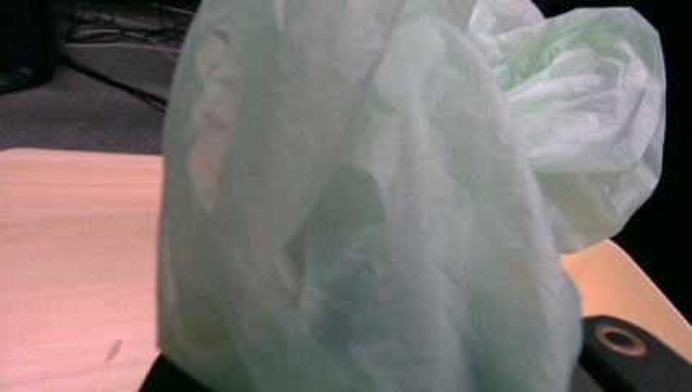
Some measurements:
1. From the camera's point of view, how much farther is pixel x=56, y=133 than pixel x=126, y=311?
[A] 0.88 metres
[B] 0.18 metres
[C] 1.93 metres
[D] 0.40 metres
[A]
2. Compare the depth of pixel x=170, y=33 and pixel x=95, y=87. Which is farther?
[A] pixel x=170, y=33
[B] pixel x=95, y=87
[A]
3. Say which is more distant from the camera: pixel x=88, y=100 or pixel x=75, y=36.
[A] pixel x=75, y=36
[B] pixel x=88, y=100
[A]
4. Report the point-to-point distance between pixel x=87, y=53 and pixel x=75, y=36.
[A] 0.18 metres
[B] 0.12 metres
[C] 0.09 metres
[B]
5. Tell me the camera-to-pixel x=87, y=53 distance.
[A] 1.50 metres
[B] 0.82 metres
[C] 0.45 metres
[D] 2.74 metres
[A]
